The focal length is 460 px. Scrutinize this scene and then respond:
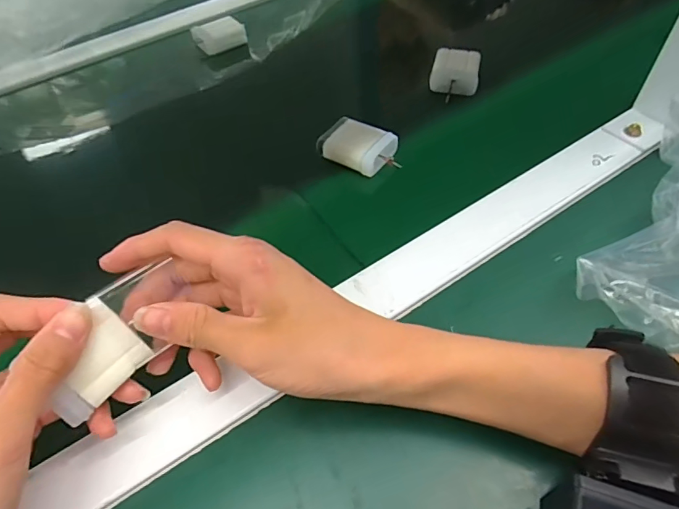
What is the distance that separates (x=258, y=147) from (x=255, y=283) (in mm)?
916

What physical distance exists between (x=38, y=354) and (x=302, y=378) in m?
0.11

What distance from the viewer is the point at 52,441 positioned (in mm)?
242

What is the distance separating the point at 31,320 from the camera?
0.21 meters

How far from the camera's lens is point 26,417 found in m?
0.19

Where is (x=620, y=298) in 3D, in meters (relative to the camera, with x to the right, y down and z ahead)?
(0.165, 0.026, 0.272)

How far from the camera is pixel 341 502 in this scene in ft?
0.74

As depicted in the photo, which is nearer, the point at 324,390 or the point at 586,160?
the point at 324,390

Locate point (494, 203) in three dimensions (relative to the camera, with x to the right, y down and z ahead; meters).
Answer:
(0.113, -0.037, 0.337)

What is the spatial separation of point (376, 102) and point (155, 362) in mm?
603

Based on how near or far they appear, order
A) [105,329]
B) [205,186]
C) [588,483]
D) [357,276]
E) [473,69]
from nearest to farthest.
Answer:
[588,483]
[105,329]
[357,276]
[473,69]
[205,186]

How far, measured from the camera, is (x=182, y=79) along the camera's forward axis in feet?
2.15

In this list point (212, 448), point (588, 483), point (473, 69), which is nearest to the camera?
point (588, 483)

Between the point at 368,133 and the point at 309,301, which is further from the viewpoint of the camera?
the point at 368,133

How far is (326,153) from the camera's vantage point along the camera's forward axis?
14.65 inches

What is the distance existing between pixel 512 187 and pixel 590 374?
176 mm

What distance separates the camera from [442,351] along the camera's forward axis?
21.5 cm

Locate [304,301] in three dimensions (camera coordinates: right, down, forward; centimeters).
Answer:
(-1.7, 2.2, 21.5)

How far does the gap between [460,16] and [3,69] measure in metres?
0.75

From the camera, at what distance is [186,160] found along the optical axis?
3.285ft

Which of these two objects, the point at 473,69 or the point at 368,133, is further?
the point at 473,69

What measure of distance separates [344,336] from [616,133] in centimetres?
30.2

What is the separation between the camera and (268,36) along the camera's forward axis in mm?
674
